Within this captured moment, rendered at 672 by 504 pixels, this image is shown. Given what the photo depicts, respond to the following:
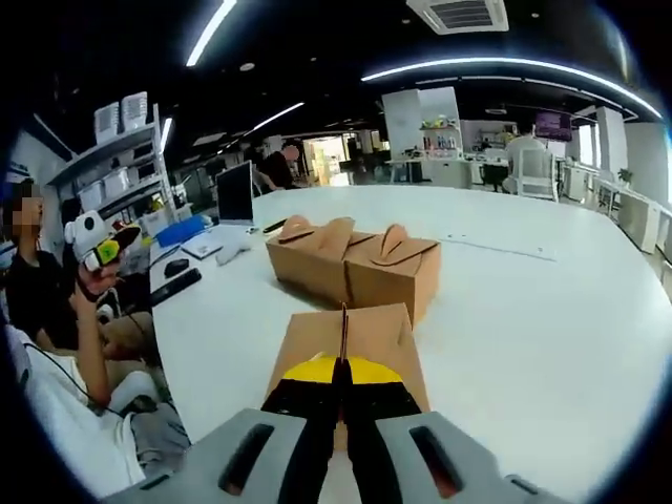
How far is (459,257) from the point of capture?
0.39m

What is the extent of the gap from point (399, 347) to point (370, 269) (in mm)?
137

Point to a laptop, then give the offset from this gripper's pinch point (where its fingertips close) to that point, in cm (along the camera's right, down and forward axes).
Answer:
(233,194), offset (-46.2, -30.5, 69.9)

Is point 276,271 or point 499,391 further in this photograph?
point 276,271

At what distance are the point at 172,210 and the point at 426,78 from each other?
206.08 inches

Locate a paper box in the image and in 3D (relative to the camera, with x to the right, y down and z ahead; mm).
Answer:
(347, 341), at (4, 57, 135)

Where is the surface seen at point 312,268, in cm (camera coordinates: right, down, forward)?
(-4.3, 2.1, 33.1)

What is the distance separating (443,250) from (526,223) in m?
0.33

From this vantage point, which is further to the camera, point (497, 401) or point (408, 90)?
point (408, 90)

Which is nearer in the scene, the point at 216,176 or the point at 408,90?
the point at 216,176

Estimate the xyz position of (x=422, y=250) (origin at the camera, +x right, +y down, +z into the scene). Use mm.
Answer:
(102, -5, 263)

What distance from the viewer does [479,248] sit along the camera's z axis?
0.40m

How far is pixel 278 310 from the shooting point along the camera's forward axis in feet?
1.13

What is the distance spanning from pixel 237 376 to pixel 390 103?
5803 mm

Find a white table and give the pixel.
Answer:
[546,315]

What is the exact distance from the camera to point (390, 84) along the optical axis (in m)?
3.88

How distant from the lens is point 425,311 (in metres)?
0.28

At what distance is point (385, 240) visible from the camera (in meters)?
0.26

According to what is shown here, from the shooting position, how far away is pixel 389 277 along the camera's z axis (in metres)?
0.25

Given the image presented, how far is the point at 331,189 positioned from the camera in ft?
4.13
